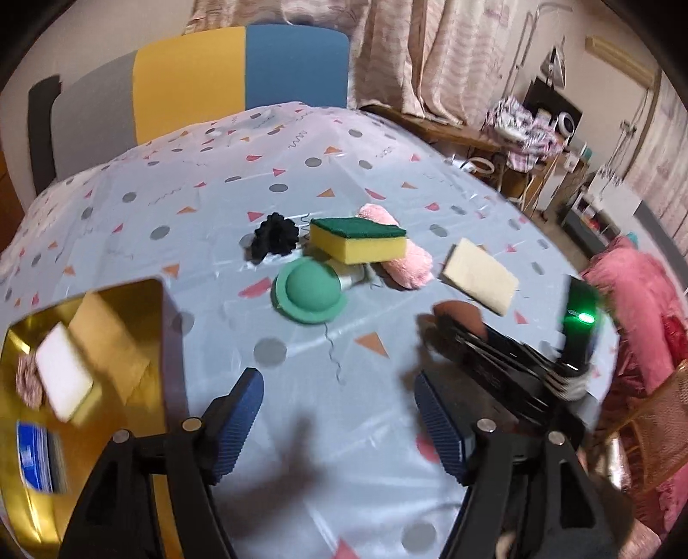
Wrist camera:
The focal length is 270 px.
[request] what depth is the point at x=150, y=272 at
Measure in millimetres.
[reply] It's about 261 millimetres away.
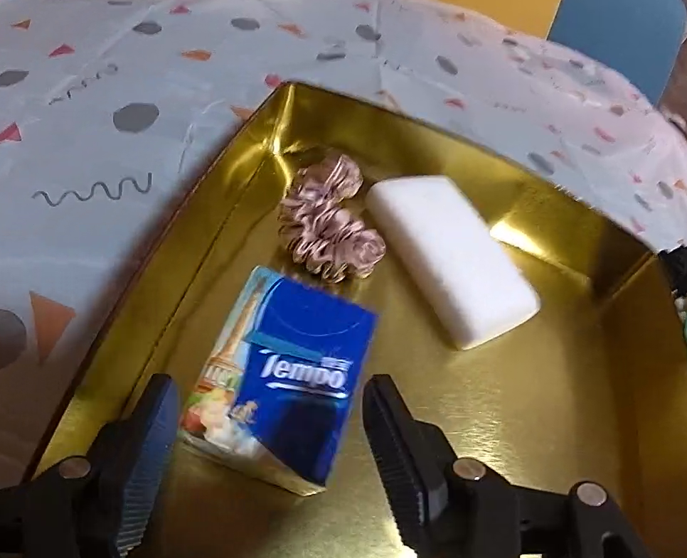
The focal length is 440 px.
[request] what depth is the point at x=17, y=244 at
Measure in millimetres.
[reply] It's about 170 millimetres away.
